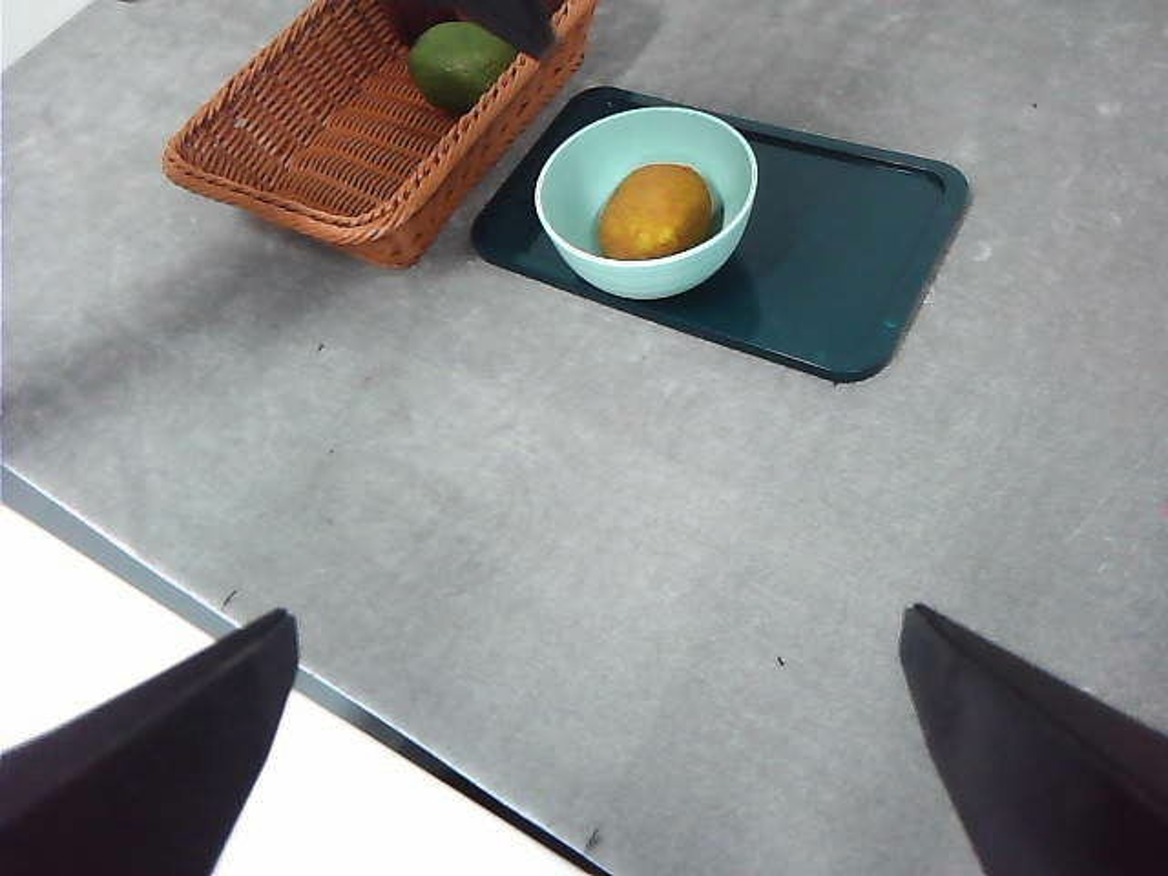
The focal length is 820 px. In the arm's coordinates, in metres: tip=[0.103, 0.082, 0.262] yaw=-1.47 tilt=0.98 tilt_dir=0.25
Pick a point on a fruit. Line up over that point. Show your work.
Fruit: pixel (659, 214)
Where the gripper would land: (727, 859)
Error right in the picture ≈ -0.008 m
Error up in the picture ≈ 0.301 m
Picture right, in the arm's axes = (cos(yaw), sin(yaw)) = (cos(-1.47), sin(-1.47)) = (0.101, -0.995)
Picture up, in the arm's axes = (-sin(yaw), cos(yaw)) = (0.995, 0.101)
Move = error right · picture right + error up · picture up = -0.008 · (0.101, -0.995) + 0.301 · (0.995, 0.101) = (0.299, 0.038) m
New position = tip + move = (0.103, 0.082) + (0.299, 0.038) = (0.402, 0.120) m
Distance to move = √(0.299² + 0.038²) = 0.301 m
Lined up already (within 0.02 m)? 0.301 ≥ 0.02, so no
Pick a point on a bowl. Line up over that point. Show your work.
Bowl: pixel (581, 174)
Where the gripper would land: (727, 859)
Error right in the picture ≈ -0.052 m
Error up in the picture ≈ 0.343 m
Picture right, in the arm's axes = (cos(yaw), sin(yaw)) = (cos(-1.47), sin(-1.47)) = (0.101, -0.995)
Picture up, in the arm's axes = (-sin(yaw), cos(yaw)) = (0.995, 0.101)
Move = error right · picture right + error up · picture up = -0.052 · (0.101, -0.995) + 0.343 · (0.995, 0.101) = (0.336, 0.086) m
New position = tip + move = (0.103, 0.082) + (0.336, 0.086) = (0.439, 0.168) m
Distance to move = √(0.336² + 0.086²) = 0.347 m
Lined up already (within 0.02 m)? 0.347 ≥ 0.02, so no
